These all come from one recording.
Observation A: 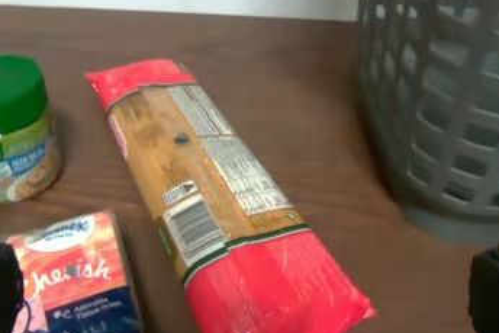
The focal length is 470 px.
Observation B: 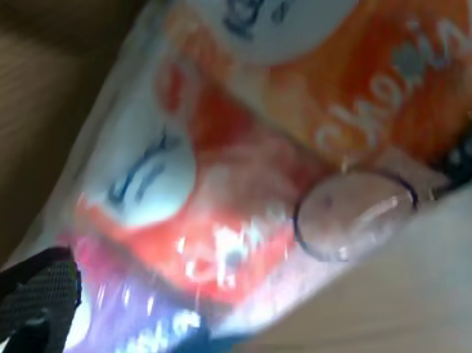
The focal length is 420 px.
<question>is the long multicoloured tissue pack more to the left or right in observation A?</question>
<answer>left</answer>
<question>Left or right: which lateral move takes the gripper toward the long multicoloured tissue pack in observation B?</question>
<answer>right</answer>
